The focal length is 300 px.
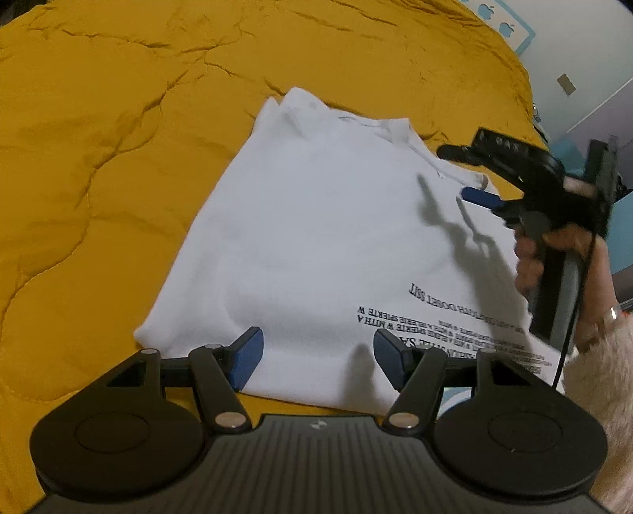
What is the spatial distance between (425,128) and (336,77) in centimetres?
15.4

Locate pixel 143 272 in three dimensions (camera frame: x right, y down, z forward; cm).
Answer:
(-10.3, 0.4, 15.2)

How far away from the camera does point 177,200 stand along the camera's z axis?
0.585ft

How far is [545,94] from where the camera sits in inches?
54.35

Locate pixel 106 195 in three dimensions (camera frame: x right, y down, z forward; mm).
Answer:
(-140, -46, 155)

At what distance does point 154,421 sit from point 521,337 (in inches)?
12.68

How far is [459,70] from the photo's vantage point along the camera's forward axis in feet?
2.49

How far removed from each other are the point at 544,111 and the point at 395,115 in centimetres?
211.4

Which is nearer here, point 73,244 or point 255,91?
point 73,244

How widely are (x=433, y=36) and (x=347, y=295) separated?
4.226ft

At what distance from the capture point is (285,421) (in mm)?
61

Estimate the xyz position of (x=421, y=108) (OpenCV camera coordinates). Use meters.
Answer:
(0.172, -0.265, 0.432)

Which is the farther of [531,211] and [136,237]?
[531,211]

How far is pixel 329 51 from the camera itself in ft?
1.29

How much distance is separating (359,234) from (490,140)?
5.69 inches

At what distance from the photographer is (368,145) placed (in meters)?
0.29

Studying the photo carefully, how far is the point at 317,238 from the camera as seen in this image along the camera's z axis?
205 millimetres

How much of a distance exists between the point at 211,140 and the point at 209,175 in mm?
39

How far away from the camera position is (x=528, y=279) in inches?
8.80

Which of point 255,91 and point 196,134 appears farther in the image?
point 255,91

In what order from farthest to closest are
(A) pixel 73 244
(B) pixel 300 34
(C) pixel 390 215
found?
1. (B) pixel 300 34
2. (C) pixel 390 215
3. (A) pixel 73 244

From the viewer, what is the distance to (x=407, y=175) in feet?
0.98

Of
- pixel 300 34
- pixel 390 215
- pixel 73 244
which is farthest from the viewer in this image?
pixel 300 34
